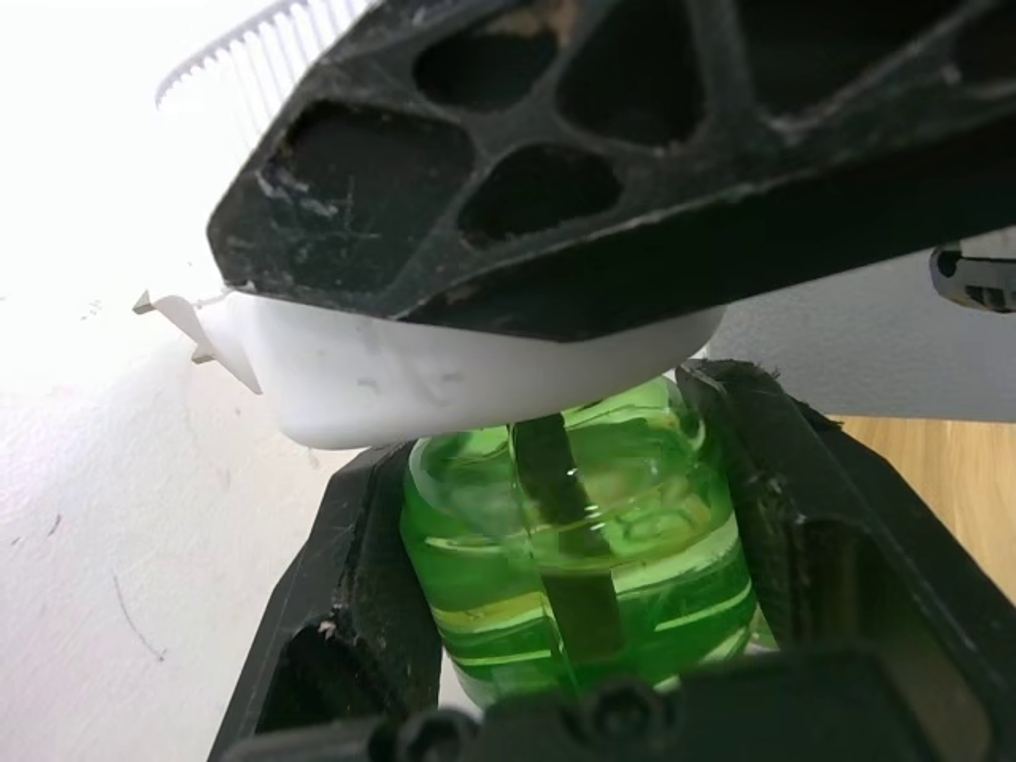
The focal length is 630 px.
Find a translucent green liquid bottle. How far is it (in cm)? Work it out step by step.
Location: (573, 543)
Edges: (425, 593), (733, 513)
Size in the image = √((733 − 425)² + (593 − 513)²) = 318 px
True size ≈ 3.7 cm
Distance = focal length × true size / size in the image = 630 × 3.7 / 318 = 7.3 cm
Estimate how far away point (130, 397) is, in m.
0.233
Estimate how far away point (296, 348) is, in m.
0.061
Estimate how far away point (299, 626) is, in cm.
6.1
